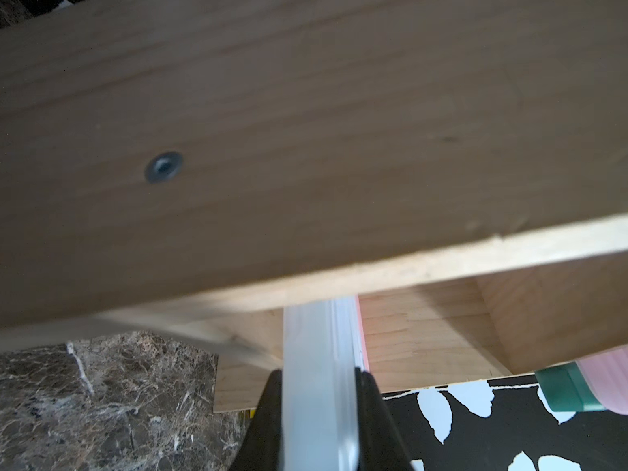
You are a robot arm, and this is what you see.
[request] From where this photo was taken, how far away is pixel 402,93, in mm?
[reply] 66mm.
[request] How far is pixel 16,409 from me, looking through this camera, in mm?
[reply] 204mm.
[request] Given pixel 617,283 and pixel 181,463, return the one closer to the camera.
[reply] Pixel 617,283.
[request] What distance separates pixel 334,458 from pixel 181,463, in mm?
[reply] 381mm.
[request] Give me the direct distance from pixel 146,461 to pixel 402,93. (Unit: mm)
[reply] 393mm.
